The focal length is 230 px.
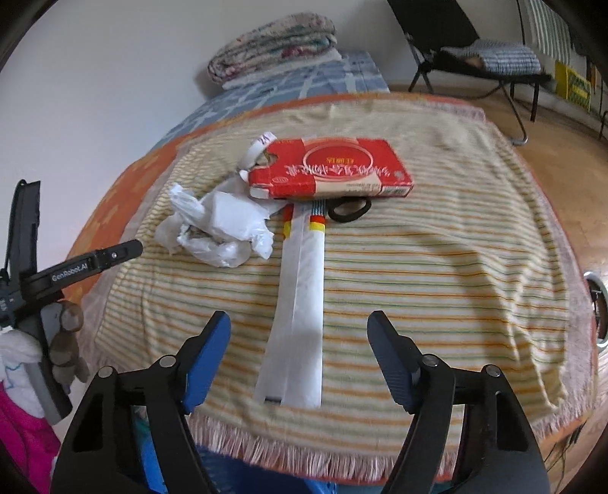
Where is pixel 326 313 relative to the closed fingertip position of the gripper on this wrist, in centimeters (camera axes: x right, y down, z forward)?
(1.8, 0.7, 3.5)

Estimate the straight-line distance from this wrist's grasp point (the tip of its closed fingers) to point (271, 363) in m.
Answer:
0.04

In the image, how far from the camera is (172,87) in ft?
2.87

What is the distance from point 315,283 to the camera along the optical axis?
0.525 feet

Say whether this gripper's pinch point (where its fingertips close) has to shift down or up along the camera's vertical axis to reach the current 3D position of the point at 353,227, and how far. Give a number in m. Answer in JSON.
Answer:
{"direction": "up", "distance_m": 0.059}

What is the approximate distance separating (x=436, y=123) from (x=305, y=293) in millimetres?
324

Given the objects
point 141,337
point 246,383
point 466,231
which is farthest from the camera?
point 141,337

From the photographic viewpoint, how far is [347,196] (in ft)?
0.70

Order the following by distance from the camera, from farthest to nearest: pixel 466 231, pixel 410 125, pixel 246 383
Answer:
pixel 410 125, pixel 466 231, pixel 246 383

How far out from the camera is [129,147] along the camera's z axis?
0.73m

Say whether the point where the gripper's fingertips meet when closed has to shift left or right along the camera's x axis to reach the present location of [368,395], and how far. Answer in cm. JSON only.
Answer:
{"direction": "right", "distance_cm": 4.3}

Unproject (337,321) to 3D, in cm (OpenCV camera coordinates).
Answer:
(2.7, 4.8, 15.9)

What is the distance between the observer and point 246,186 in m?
0.21

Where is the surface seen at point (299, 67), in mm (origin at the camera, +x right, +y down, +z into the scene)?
(0, -969, 942)

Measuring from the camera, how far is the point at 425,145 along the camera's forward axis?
0.807ft

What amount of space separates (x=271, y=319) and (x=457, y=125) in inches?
14.75

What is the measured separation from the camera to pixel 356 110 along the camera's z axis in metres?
0.34

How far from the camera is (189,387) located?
0.208 ft

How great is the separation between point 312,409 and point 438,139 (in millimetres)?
333

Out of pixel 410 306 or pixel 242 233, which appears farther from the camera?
pixel 242 233

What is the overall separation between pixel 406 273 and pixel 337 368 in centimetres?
8.5

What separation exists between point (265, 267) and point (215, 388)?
0.11 m

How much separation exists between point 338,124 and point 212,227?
0.873 feet

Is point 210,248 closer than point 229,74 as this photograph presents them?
Yes

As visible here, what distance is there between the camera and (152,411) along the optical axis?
4.7 cm

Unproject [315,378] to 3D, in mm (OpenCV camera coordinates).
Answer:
(9, 71, 118)
